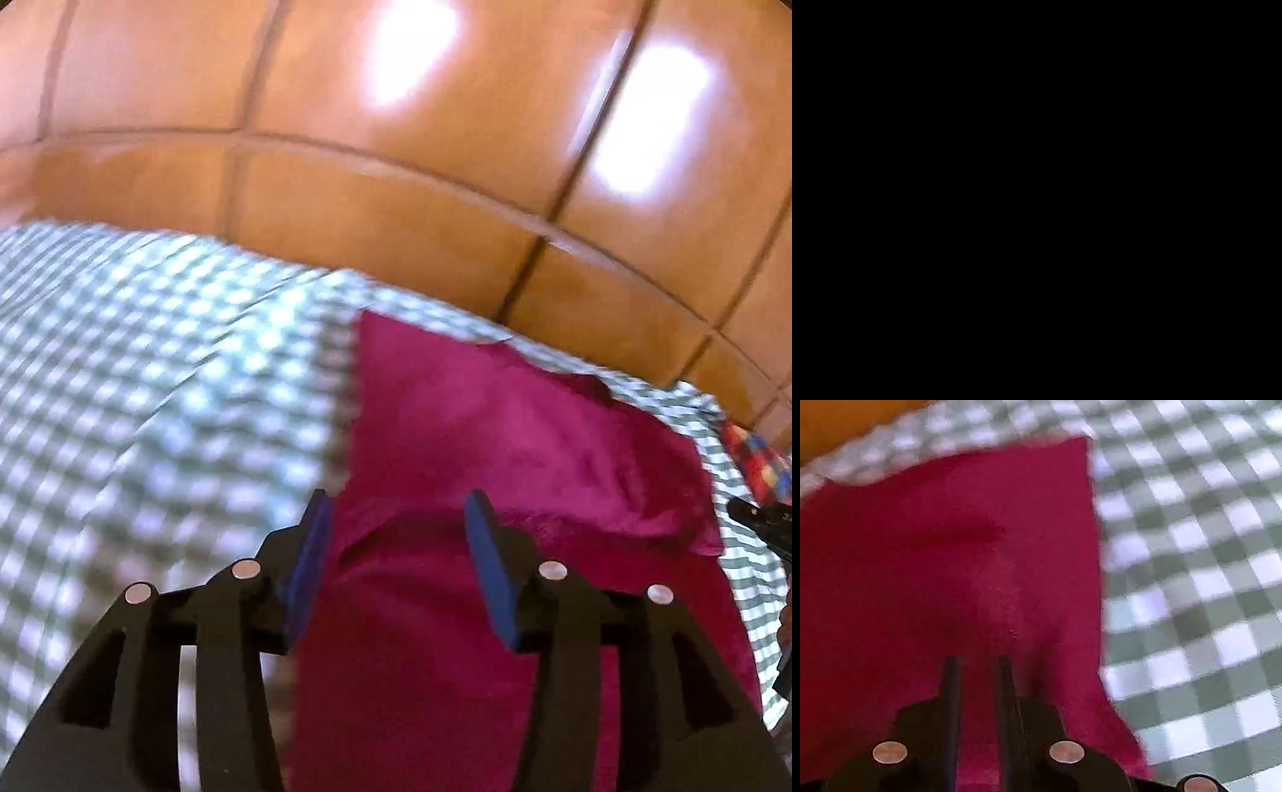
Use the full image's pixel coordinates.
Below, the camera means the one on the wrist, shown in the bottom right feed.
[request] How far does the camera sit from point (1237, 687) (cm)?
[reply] 15.1 cm
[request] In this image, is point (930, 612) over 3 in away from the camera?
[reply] Yes
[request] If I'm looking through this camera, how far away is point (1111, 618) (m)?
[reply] 0.182 m
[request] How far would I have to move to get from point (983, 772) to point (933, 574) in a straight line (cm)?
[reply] 8.7 cm
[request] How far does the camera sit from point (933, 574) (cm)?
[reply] 18.3 cm
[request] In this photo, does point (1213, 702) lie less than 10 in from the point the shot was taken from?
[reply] Yes
